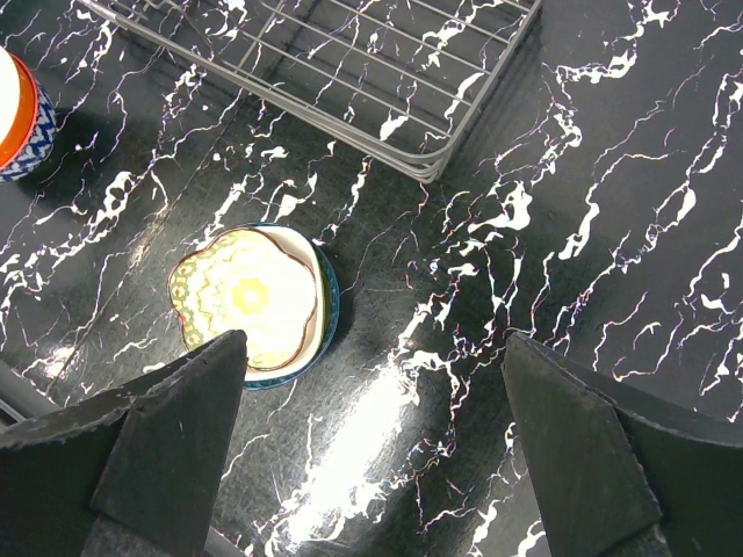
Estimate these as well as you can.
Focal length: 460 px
Project the fingertip-to-orange bowl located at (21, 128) vector onto the approach axis: how long is it? A rough figure will do.
~9 in.
Estimate the left/right move needed to align the gripper with the orange bowl. A rough figure will do.
11 in to the left.
Teleop check — nudging the hand 7 in forward, would it still be short of the dish rack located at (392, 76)? True or false?
True.
So if I just push forward from here, do I pass within 1.2 in of the dish rack? True or false?
False.
